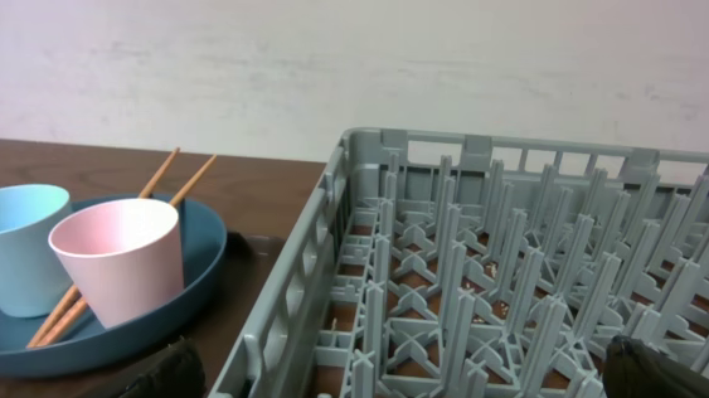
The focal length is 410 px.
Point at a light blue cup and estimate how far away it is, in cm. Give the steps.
Pixel: (33, 205)
Edges: (33, 184), (33, 316)
Apparent size = 316 − 184 = 132 px
Actual size ≈ 10.2 cm
Distance from the camera = focal length × actual size / apparent size = 410 × 10.2 / 132 = 31.7 cm
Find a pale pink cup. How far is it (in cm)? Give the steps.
Pixel: (113, 241)
Edges: (101, 204), (154, 309)
Apparent size = √((154 − 101)² + (309 − 204)²) = 118 px
Actual size ≈ 8.8 cm
Distance from the camera = focal length × actual size / apparent size = 410 × 8.8 / 118 = 30.6 cm
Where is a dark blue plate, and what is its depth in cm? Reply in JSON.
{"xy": [91, 346], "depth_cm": 24.9}
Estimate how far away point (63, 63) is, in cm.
56.6
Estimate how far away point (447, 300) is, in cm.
31.5
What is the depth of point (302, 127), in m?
0.592
